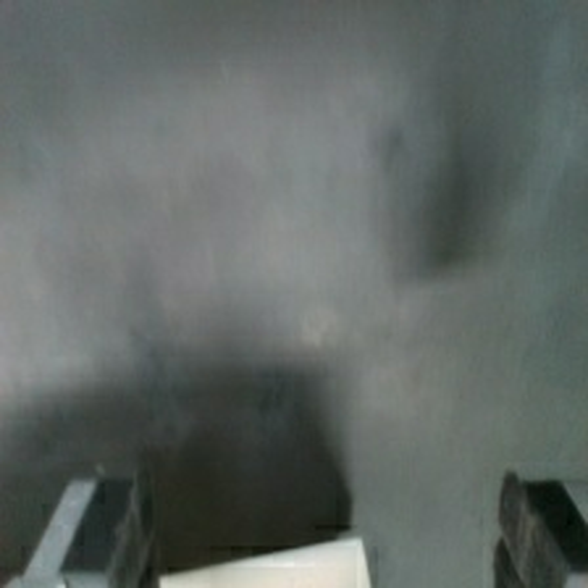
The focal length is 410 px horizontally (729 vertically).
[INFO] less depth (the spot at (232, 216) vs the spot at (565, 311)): spot at (232, 216)
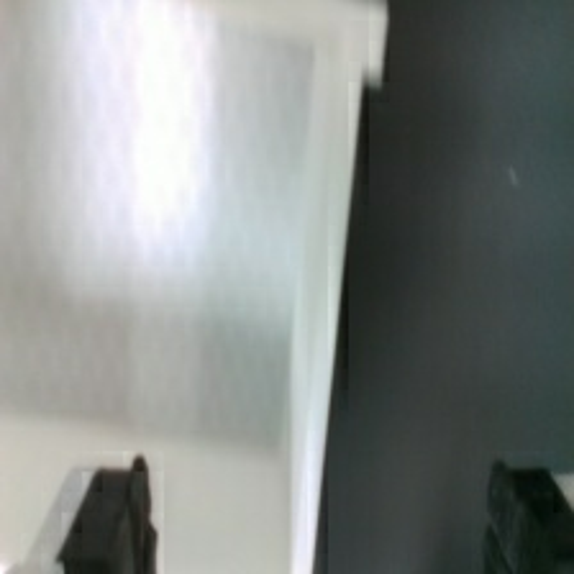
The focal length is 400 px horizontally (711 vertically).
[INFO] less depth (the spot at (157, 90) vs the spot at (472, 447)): spot at (157, 90)
